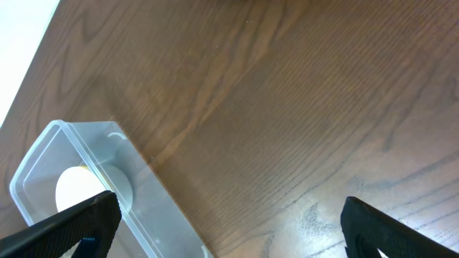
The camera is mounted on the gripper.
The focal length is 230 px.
Along the approach axis only, how far from the fingertips to the container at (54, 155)? -> ~23.8 centimetres
What's the horizontal offset of the container from the tool tip in this view? -> 27.3 centimetres left
